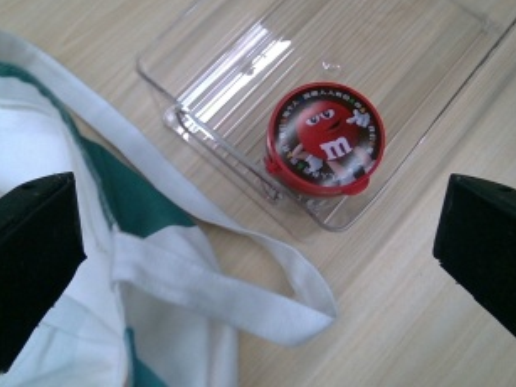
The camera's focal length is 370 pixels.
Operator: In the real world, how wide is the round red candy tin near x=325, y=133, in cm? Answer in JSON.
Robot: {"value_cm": 6.4}
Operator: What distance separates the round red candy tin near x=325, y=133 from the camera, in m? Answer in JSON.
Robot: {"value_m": 0.198}
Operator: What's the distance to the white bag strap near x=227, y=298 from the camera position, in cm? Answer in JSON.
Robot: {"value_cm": 17.9}
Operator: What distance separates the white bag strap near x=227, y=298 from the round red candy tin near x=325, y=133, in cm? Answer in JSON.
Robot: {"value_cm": 10.1}
